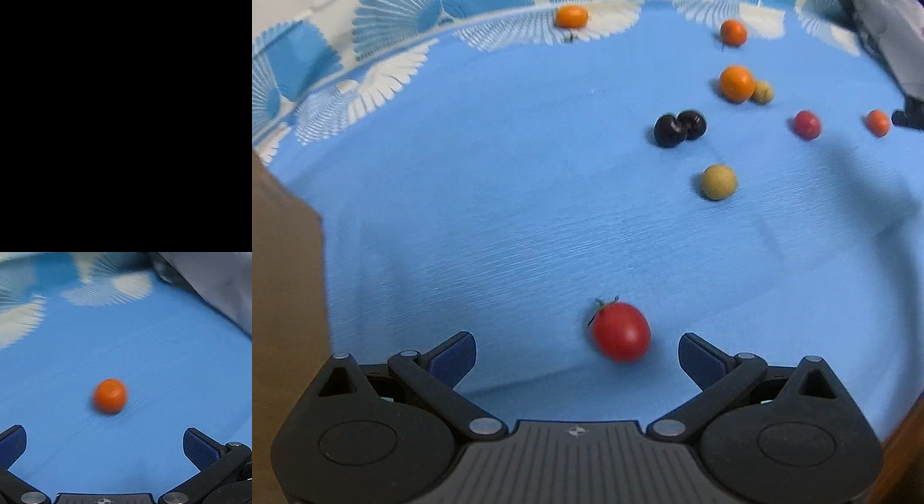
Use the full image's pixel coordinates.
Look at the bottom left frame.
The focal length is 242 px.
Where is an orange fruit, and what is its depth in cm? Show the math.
Pixel: (110, 395)
Edge pixels: (110, 378), (110, 414)
Size in pixels = 414 − 378 = 36 px
Actual size ≈ 3.9 cm
Distance = focal length × actual size ÷ size in pixels = 242 × 3.9 ÷ 36 = 26.2 cm
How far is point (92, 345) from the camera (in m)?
0.370
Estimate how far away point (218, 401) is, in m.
0.272
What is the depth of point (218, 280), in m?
0.454
